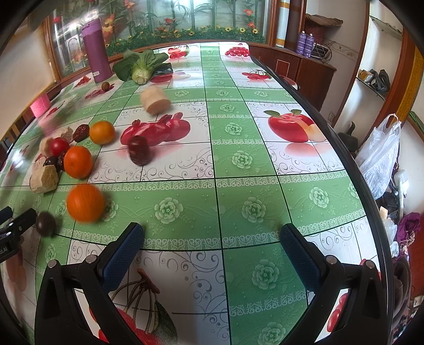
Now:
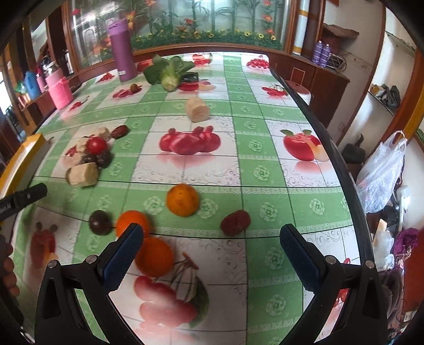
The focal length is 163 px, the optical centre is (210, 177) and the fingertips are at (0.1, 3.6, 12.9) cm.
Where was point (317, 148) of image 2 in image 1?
[310, 128]
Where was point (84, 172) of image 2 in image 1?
[42, 176]
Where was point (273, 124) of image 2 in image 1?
[255, 105]
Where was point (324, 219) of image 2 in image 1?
[330, 213]
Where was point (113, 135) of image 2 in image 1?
[75, 134]
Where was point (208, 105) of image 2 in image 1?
[180, 93]
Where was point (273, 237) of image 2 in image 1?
[262, 245]
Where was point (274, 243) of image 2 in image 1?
[265, 254]
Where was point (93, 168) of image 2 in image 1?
[52, 171]
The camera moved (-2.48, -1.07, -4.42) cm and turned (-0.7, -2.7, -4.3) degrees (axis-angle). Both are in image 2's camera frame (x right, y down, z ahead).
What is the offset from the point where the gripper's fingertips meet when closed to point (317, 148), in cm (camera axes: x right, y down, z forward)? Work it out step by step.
Match in image 1: (310, 128)
Lens distortion: noticeable, but triangulation still works here
Corrected for the turn = (310, 128) rotated by (0.7, 2.7, 4.3) degrees = (325, 132)
Disparity in y = 132 - 148 = -16 px
Pixels from centre = 132 - 177 = -45 px
Depth = (focal length · move down - pixels from centre · move ahead) / disparity = (163 · (-1.07) - (-45) · (-4.42)) / (-16) = (-174.41 - 198.9) / (-16) = -373.31 / (-16) = 23.3 cm
Right of the camera ≈ 18.3 cm
Down from the camera ≈ -4.9 cm
From the fingertips = (right, down, depth) - fingertips = (18.3, -4.9, 23.3) - (0.1, 3.6, 12.9) = (18.2, -8.5, 10.4) cm
Between the fingers? no
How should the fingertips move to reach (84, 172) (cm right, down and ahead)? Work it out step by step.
Match in image 1: (42, 176)
Lens distortion: too large to triangulate
Estimated depth ≈ 16.0 cm
Right of the camera ≈ -15.8 cm
Down from the camera ≈ -0.5 cm
From the fingertips = (right, down, depth) - fingertips = (-15.8, -0.5, 16.0) - (0.1, 3.6, 12.9) = (-15.9, -4.1, 3.1) cm
Between the fingers? no
